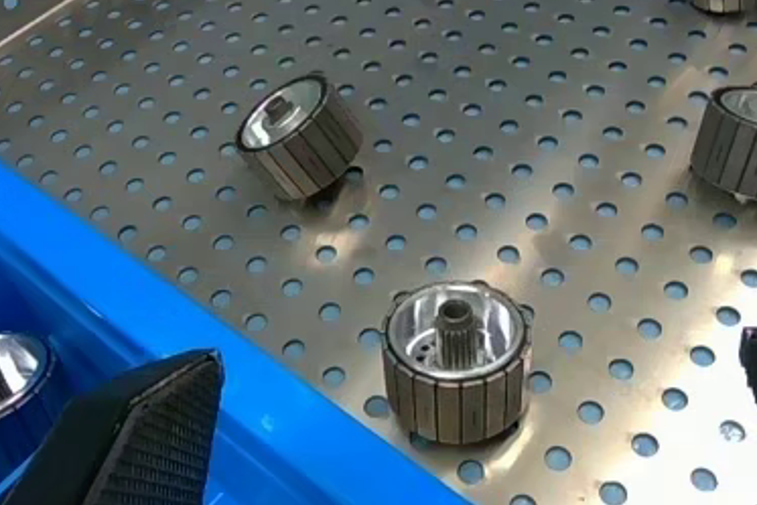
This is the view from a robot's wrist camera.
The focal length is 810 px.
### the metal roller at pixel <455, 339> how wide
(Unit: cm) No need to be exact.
4 cm

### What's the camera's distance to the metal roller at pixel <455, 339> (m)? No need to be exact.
0.20 m

